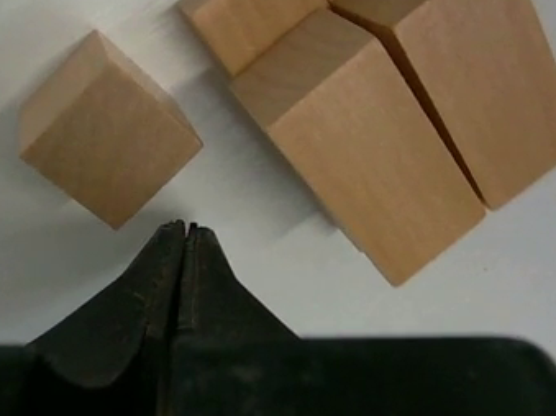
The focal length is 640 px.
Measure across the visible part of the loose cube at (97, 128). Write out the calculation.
Actual span ≈ 3.2 cm
Edges: (45, 80), (161, 187)
Apparent span = √((161 - 45)² + (187 - 80)²) = 158 px
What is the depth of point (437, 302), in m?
0.192
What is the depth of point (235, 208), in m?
0.159
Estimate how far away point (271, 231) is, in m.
0.165
